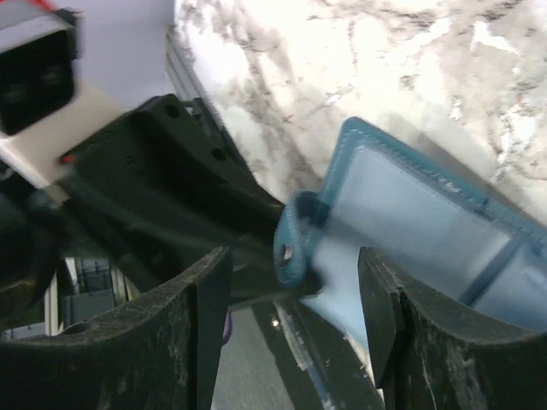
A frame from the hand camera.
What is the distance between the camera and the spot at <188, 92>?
The camera is separated from the spot at <188, 92> by 51.5 cm.
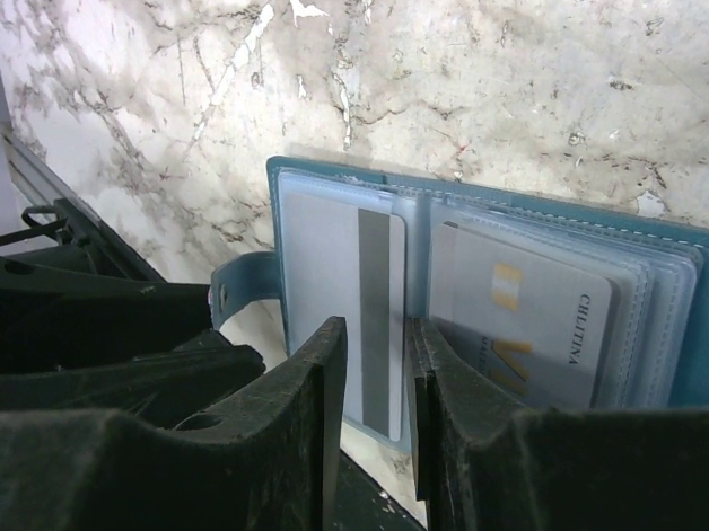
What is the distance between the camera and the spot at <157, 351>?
The camera is separated from the spot at <157, 351> by 21.5 cm.
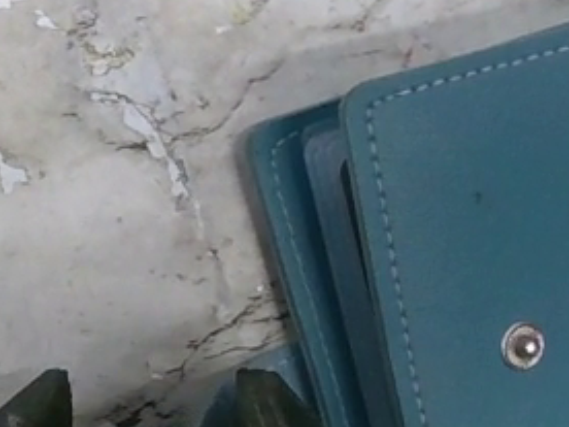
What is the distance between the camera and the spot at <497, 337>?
The camera is separated from the spot at <497, 337> by 15.8 cm.
